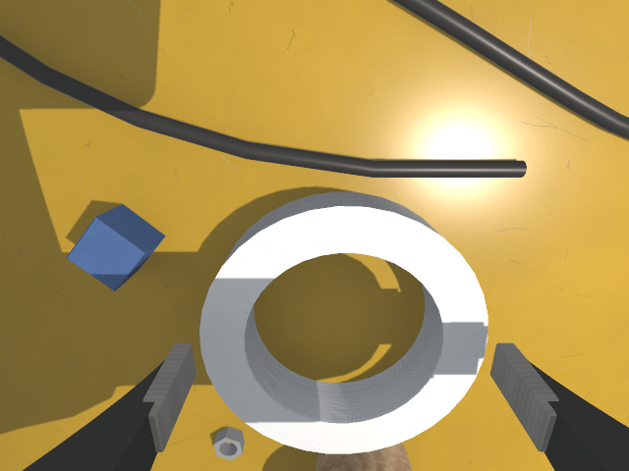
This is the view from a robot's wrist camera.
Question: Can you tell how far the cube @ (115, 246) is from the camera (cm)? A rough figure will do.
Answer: 13 cm, roughly.

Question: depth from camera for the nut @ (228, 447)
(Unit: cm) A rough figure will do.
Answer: 18 cm or so.

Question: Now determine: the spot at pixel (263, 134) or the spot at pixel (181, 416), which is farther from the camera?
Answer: Probably the spot at pixel (181, 416).

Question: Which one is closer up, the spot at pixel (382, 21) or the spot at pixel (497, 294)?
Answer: The spot at pixel (382, 21), by the look of it.

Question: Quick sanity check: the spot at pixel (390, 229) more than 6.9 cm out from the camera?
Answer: Yes

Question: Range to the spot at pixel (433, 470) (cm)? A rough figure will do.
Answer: The spot at pixel (433, 470) sits about 19 cm away.

